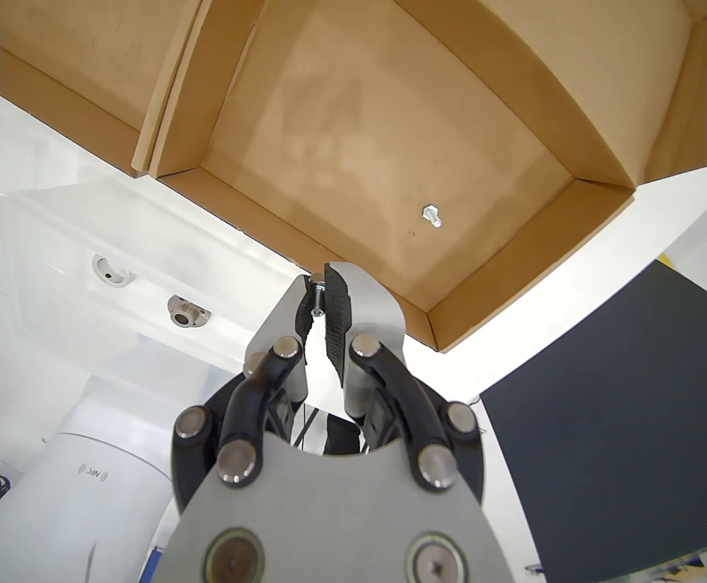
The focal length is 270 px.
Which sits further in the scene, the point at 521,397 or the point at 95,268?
the point at 521,397

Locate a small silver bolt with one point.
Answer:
[316,298]

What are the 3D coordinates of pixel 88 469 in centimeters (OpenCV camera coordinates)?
(-34.6, 25.7, 33.6)

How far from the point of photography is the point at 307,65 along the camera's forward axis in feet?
0.692

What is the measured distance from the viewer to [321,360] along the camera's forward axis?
398mm

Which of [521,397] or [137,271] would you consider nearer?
[137,271]

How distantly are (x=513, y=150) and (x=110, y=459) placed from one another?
0.625 metres

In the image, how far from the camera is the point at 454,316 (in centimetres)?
28.7

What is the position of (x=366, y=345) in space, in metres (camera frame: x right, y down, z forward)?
(0.008, 0.020, 0.086)

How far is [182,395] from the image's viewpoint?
0.338 meters

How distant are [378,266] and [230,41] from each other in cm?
23.5

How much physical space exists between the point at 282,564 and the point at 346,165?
26.3cm

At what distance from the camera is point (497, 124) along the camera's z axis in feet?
0.721

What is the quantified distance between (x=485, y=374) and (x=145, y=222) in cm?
49.4

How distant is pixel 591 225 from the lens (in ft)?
0.655

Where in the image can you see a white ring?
(111,271)

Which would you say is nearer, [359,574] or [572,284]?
[359,574]

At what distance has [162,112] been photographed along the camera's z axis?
0.594ft

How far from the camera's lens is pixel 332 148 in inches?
9.58
